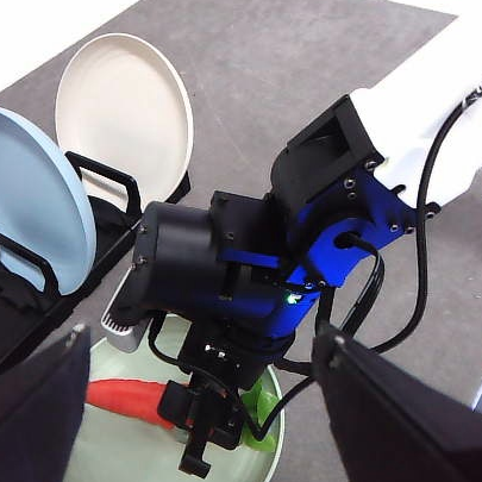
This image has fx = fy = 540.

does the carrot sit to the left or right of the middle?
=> left
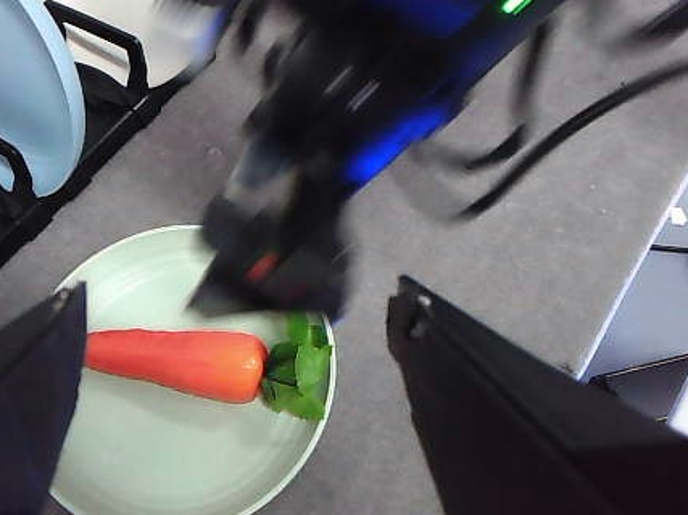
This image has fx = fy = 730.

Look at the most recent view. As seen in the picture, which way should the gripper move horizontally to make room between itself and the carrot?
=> right
